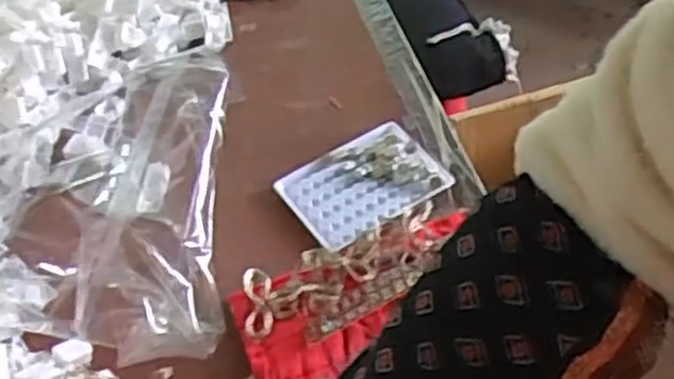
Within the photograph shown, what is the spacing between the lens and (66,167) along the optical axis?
0.740m

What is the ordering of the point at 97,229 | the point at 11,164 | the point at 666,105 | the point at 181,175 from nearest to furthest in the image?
the point at 666,105 → the point at 97,229 → the point at 181,175 → the point at 11,164

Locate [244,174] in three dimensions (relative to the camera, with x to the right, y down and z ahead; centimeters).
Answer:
(-8.2, -1.4, 73.1)

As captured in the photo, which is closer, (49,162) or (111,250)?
(111,250)

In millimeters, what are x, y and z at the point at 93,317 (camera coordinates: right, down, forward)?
(-157, 83, 534)

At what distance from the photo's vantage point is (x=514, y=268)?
13.75 inches

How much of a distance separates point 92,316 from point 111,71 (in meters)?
0.351

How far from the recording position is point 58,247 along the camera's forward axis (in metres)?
0.543

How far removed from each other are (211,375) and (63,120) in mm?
309

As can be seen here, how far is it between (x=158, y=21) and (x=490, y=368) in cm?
61.4

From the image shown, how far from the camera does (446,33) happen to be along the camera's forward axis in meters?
1.137

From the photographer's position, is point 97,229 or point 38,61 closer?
point 97,229

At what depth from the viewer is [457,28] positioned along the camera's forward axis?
1148 mm

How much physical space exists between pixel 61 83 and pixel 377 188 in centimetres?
33.0

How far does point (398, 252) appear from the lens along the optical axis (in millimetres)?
636

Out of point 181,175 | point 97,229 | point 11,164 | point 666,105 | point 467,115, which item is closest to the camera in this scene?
point 666,105

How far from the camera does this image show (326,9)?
903 millimetres

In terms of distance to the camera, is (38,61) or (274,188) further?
(38,61)

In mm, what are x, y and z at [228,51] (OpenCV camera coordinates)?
(-108, -138, 820)

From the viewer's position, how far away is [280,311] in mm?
616

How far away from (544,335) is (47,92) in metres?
0.591

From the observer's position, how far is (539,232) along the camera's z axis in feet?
1.163

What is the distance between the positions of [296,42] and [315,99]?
95 mm
